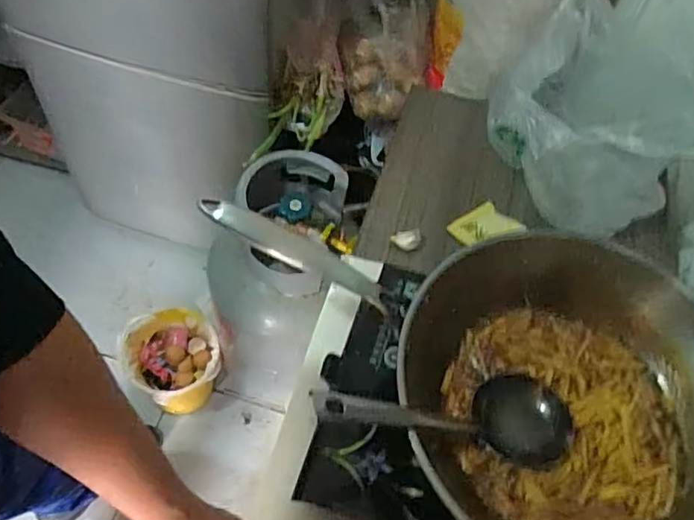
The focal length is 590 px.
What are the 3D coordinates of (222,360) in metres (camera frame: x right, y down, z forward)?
(-0.290, 0.232, 1.348)

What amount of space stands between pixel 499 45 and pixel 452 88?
0.110m

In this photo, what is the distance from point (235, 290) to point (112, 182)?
796 mm

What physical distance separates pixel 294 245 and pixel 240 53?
2.377 ft

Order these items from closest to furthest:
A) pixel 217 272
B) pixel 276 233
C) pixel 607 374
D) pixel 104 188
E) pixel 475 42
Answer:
pixel 276 233 < pixel 607 374 < pixel 217 272 < pixel 475 42 < pixel 104 188

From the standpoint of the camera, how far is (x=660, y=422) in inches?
22.36

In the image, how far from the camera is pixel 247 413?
4.772ft

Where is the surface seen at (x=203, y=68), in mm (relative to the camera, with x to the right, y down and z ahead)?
(-287, -384, 1161)

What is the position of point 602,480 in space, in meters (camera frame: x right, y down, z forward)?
(0.233, 0.202, 0.546)

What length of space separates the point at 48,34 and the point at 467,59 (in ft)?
2.690

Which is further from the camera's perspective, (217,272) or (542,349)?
(217,272)

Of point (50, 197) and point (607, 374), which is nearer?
point (607, 374)

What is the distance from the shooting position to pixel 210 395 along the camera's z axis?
4.822 feet

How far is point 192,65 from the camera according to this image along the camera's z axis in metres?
1.172

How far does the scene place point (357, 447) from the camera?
0.602 meters

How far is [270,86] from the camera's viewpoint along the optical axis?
1.165 m

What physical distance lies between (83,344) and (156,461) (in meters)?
0.104

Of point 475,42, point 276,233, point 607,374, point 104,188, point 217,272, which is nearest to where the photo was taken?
point 276,233

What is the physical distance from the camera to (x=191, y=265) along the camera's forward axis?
1602mm

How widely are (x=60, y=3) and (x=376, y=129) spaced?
25.97 inches

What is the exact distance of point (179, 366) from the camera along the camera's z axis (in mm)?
1344

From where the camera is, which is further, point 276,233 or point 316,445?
point 316,445

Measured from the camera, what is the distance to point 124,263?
166.7 cm
